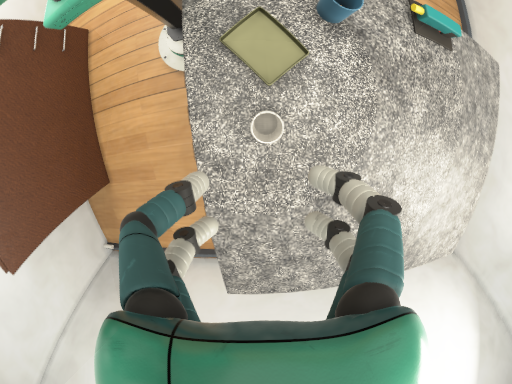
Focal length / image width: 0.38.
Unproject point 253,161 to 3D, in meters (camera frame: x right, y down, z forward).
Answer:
(-0.007, -0.085, 0.534)

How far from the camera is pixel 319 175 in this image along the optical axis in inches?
4.53

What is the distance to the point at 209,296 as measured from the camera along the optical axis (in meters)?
1.387

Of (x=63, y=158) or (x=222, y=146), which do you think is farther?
(x=63, y=158)

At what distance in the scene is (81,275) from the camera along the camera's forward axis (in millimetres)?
1249

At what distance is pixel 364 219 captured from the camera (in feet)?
0.235

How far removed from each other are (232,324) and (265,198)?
555mm

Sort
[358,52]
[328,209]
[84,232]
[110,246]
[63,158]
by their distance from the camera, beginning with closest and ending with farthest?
1. [358,52]
2. [328,209]
3. [63,158]
4. [84,232]
5. [110,246]

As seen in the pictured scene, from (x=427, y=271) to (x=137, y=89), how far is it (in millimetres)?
2981

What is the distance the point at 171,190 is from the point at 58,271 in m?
2.066

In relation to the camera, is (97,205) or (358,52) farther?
(97,205)

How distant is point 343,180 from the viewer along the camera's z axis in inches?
3.88

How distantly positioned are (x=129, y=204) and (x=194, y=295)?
1000 millimetres

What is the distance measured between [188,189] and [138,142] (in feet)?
4.893

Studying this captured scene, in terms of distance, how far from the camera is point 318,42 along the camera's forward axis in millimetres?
377

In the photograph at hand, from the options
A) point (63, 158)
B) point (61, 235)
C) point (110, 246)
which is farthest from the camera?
point (110, 246)

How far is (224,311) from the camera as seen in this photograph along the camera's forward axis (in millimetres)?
1262

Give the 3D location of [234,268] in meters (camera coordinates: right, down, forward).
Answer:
(-0.087, 0.311, 0.740)

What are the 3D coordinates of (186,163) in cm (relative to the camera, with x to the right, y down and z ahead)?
(-50.9, -20.9, 134.2)

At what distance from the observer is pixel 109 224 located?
5.383 ft

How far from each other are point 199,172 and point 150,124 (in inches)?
54.53

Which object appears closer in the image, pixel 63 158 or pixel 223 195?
pixel 223 195

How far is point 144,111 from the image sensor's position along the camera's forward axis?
1.152m
